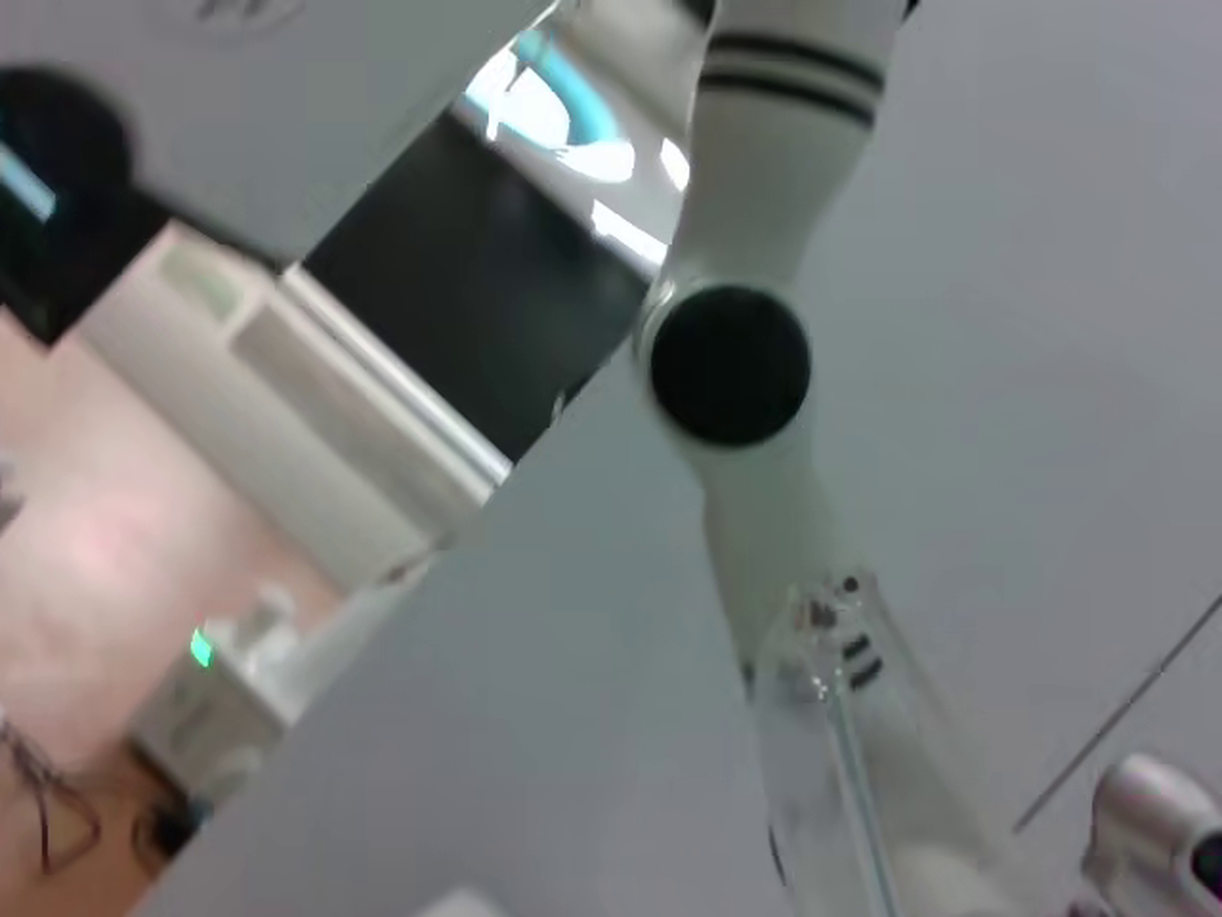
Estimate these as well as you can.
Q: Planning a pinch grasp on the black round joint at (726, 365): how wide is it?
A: About 0.052 m
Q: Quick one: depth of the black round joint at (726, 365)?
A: About 0.375 m
